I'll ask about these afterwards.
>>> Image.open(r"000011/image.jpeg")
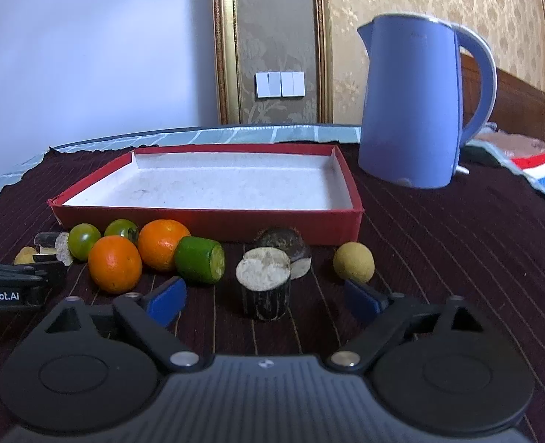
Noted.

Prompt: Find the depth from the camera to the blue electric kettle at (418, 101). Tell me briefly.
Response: Approximately 11.0 in.

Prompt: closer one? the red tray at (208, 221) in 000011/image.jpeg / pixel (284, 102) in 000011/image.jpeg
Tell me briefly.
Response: The red tray at (208, 221) in 000011/image.jpeg sits closer.

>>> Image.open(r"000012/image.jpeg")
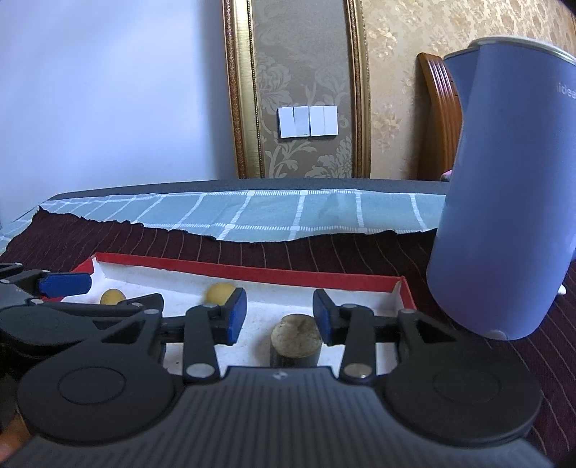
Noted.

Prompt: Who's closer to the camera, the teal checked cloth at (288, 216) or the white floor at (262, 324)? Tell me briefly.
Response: That would be the white floor.

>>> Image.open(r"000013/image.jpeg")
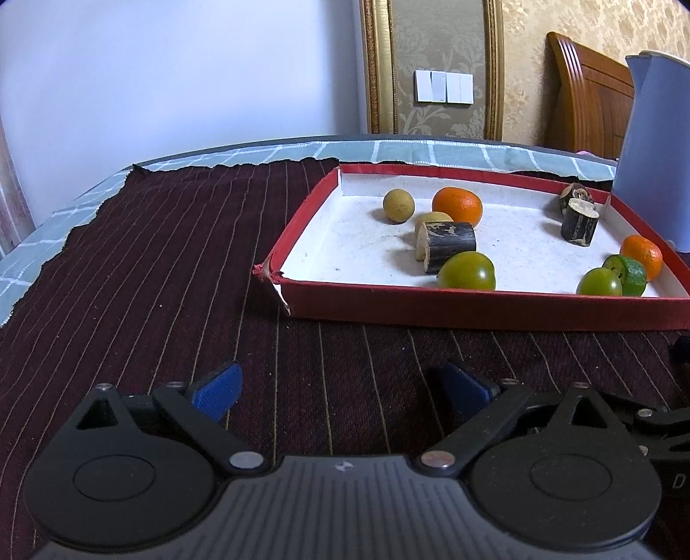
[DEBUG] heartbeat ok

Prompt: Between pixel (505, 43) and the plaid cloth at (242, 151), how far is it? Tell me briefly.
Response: About 33.4 in apart.

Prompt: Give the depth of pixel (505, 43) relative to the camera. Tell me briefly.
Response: Close to 28.0 in.

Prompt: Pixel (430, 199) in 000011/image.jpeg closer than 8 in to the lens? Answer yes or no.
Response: no

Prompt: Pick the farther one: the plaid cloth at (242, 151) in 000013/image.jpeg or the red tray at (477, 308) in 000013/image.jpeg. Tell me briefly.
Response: The plaid cloth.

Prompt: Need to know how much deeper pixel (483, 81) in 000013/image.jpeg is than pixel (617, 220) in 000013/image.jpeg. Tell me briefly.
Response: 19.1 in, approximately.

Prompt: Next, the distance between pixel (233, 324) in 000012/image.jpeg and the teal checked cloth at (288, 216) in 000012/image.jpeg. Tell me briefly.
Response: The distance is about 11.8 in.

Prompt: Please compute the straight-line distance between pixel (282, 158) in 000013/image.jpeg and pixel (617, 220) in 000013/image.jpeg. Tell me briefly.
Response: About 19.2 in apart.

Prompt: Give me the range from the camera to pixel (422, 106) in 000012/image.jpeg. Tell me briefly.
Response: Estimated at 31.0 in.

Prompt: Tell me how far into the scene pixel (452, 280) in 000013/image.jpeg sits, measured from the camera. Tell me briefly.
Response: Estimated at 6.9 in.

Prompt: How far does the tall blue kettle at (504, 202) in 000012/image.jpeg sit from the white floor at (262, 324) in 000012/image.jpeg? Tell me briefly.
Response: approx 8.1 in

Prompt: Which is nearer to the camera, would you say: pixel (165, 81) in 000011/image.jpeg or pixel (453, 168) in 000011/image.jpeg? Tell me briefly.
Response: It looks like pixel (453, 168) in 000011/image.jpeg is nearer.

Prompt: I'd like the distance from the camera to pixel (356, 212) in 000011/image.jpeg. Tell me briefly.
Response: Looks like 8.0 in.

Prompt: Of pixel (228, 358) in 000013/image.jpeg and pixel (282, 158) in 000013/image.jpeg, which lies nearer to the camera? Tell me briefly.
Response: Closer: pixel (228, 358) in 000013/image.jpeg

